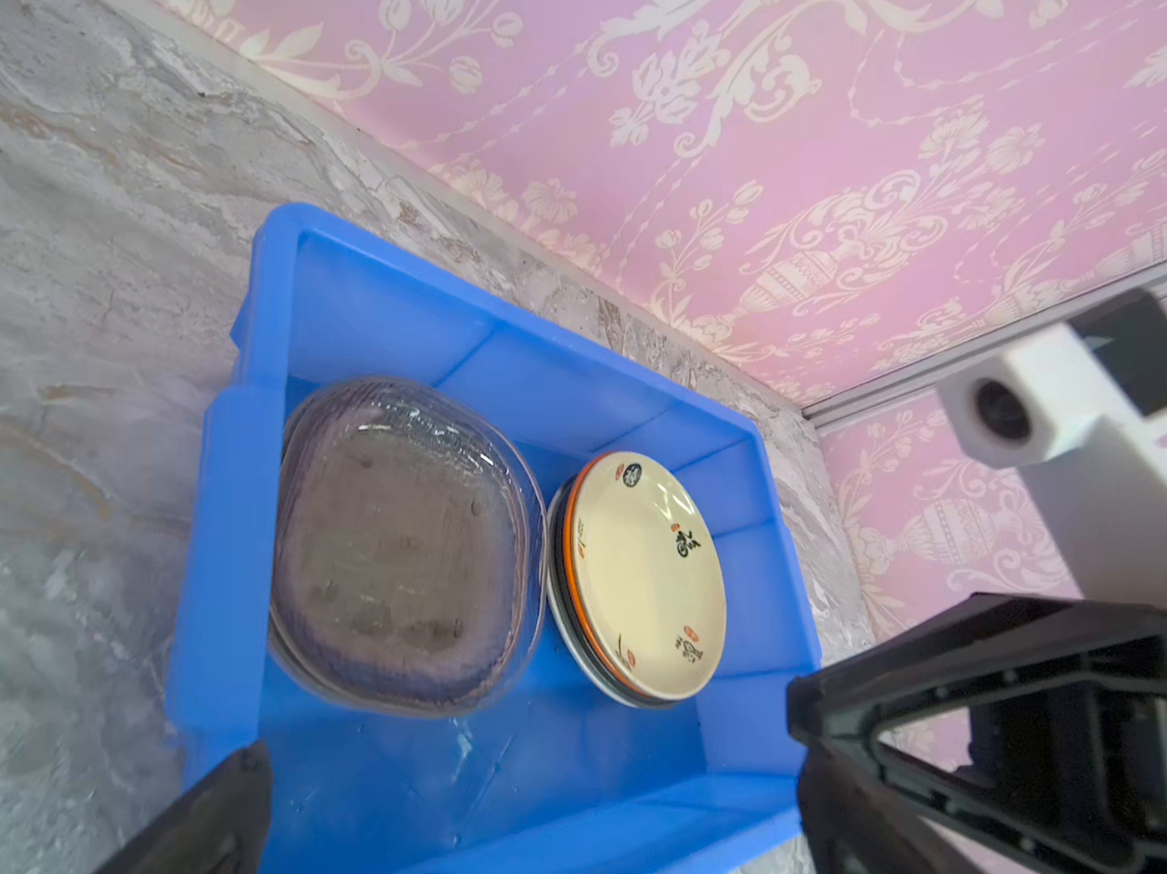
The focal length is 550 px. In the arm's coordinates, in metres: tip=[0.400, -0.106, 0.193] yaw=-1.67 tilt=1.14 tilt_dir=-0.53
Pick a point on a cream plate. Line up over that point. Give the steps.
Cream plate: at (646, 575)
Going straight down, the gripper lands at: (229, 774)
Gap right in the picture ≈ 0.234 m
Gap up in the picture ≈ 0.115 m
Picture right, in the arm's axes = (cos(yaw), sin(yaw)) = (cos(-1.67), sin(-1.67)) = (-0.099, -0.995)
Picture up, in the arm's axes = (-sin(yaw), cos(yaw)) = (0.995, -0.099)
Move = gap right · picture right + gap up · picture up = 0.234 · (-0.099, -0.995) + 0.115 · (0.995, -0.099) = (0.091, -0.244) m
New position = tip + move = (0.400, -0.106) + (0.091, -0.244) = (0.491, -0.350) m
Length of the move = √(0.091² + (-0.244)²) = 0.260 m
Already lined up (within 0.02 m)? 0.260 ≥ 0.02, so no
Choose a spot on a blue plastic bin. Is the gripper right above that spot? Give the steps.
Blue plastic bin: at (517, 825)
Going straight down, the gripper lands at: (229, 774)
Gap right in the picture ≈ 0.144 m
Gap up in the picture ≈ -0.022 m
Picture right, in the arm's axes = (cos(yaw), sin(yaw)) = (cos(-1.67), sin(-1.67)) = (-0.099, -0.995)
Picture up, in the arm's axes = (-sin(yaw), cos(yaw)) = (0.995, -0.099)
Move = gap right · picture right + gap up · picture up = 0.144 · (-0.099, -0.995) + (-0.022) · (0.995, -0.099) = (-0.036, -0.141) m
New position = tip + move = (0.400, -0.106) + (-0.036, -0.141) = (0.364, -0.247) m
Length of the move = √((-0.036)² + (-0.141)²) = 0.146 m
Lined up (within 0.02 m)? 0.146 ≥ 0.02, so no
